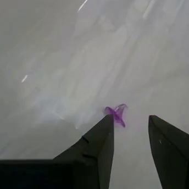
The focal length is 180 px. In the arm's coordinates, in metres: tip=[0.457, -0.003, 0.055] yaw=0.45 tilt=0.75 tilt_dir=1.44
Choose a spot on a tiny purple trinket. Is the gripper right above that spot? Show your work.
Tiny purple trinket: pixel (117, 113)
Going straight down, the gripper lands at: (99, 127)
Offset right in the image ≈ 0.015 m
Offset up in the image ≈ 0.014 m
Image right, in the arm's axes = (cos(yaw), sin(yaw)) = (cos(0.45), sin(0.45)) = (0.900, 0.435)
Image up, in the arm's axes = (-sin(yaw), cos(yaw)) = (-0.435, 0.900)
Move = offset right × image right + offset up × image up = 0.015 × (0.900, 0.435) + 0.014 × (-0.435, 0.900) = (0.007, 0.019) m
Target = tip + move = (0.457, -0.003) + (0.007, 0.019) = (0.464, 0.016) m
Length of the move = √(0.007² + 0.019²) = 0.02025 m
Lined up (within 0.02 m)? 0.02025 ≥ 0.02, so no
